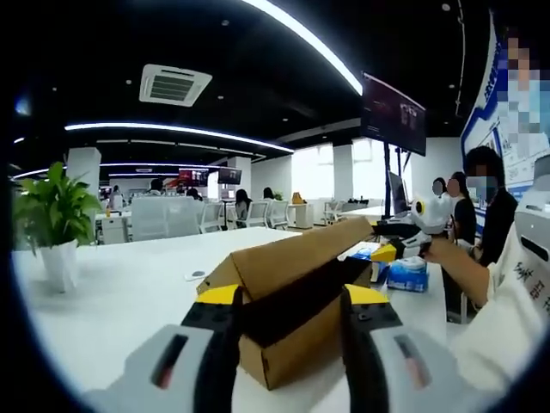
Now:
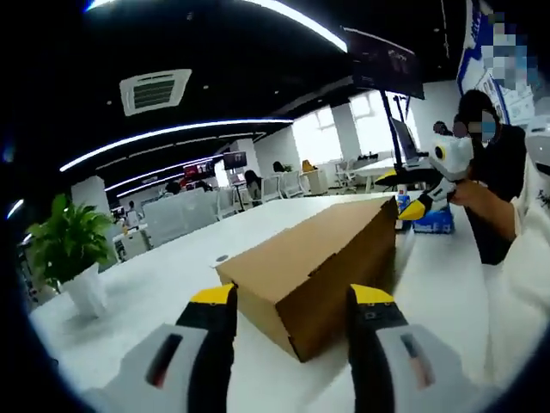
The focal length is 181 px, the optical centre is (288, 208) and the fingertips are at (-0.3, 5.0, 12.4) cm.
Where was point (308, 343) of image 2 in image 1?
[280, 369]
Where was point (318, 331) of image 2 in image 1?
[292, 357]
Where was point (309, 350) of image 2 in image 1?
[279, 377]
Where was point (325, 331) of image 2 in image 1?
[298, 359]
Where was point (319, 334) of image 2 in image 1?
[291, 360]
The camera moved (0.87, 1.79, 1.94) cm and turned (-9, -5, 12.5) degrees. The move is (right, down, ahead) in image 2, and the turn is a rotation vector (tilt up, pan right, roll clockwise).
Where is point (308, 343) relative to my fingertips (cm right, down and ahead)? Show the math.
Same point in image 1: (280, 369)
Lens distortion: too large to triangulate
Depth ≈ 15.1 cm
Right of the camera ≈ 2.2 cm
Down from the camera ≈ 14.3 cm
From the fingertips = (right, down, depth) − fingertips = (2.2, 14.3, 15.1) − (-0.3, 5.0, 12.4) = (2.5, 9.3, 2.7) cm
Between the fingers? no
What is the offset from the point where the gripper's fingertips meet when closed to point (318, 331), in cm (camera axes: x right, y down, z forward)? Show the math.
Same point in image 1: (292, 357)
Lens distortion: too large to triangulate
Depth ≈ 15.9 cm
Right of the camera ≈ 3.2 cm
Down from the camera ≈ 13.2 cm
From the fingertips = (right, down, depth) − fingertips = (3.2, 13.2, 15.9) − (-0.3, 5.0, 12.4) = (3.5, 8.2, 3.5) cm
Between the fingers? no
